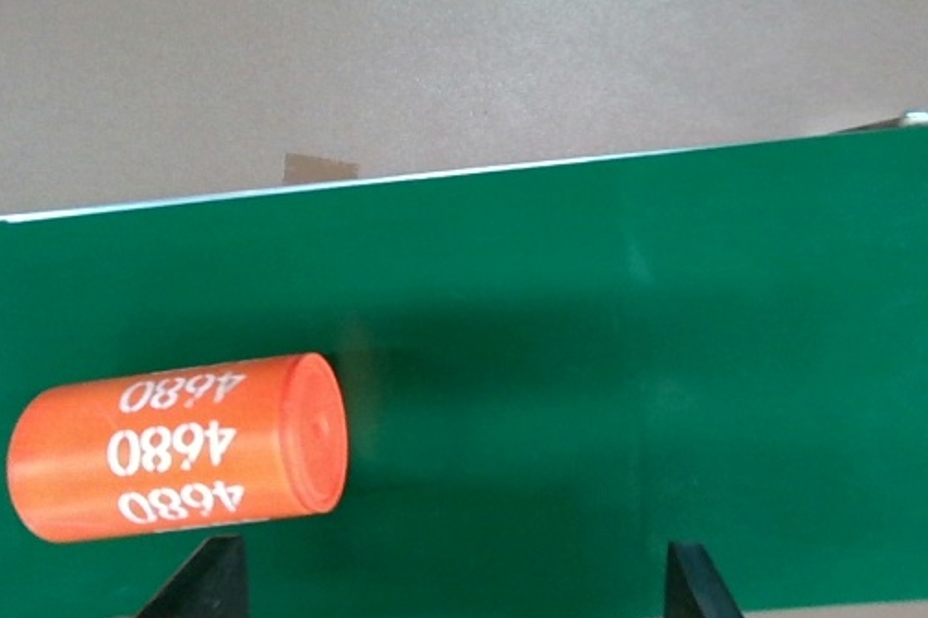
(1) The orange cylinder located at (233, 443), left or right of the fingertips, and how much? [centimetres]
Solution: Roughly 5.7cm left for the orange cylinder located at (233, 443).
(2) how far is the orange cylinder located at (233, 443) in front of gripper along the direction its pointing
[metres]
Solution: Roughly 0.014m ahead of the tips.
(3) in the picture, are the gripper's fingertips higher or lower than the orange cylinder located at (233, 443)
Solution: The gripper's fingertips are lower in the picture.
